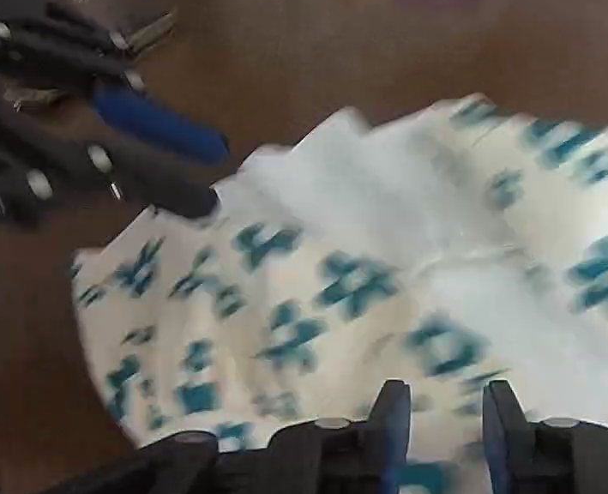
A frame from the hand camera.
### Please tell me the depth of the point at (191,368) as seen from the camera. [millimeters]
227 millimeters

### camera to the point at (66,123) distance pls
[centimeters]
47.4 centimeters

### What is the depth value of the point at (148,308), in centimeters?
26.1 centimeters

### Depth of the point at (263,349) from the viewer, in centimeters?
22.8 centimeters

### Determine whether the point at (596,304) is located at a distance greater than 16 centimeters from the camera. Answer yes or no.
yes

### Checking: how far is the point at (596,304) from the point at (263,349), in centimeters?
11.9 centimeters

